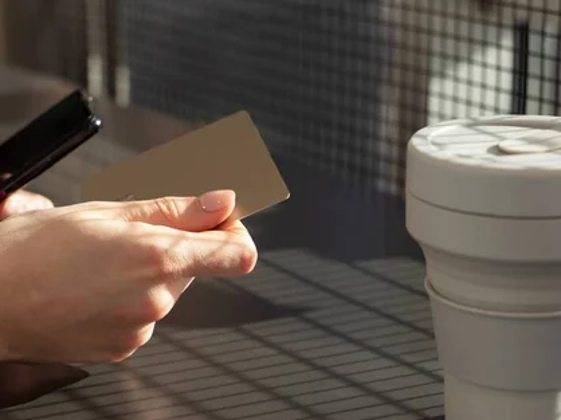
Q: How much distance separates the camera from the gold credit card near [199, 168], in centimeters?
A: 83.8 centimeters.
Q: What's the biggest dimension of the gold credit card near [199, 168], in centimeters?
A: 7.8 centimeters.
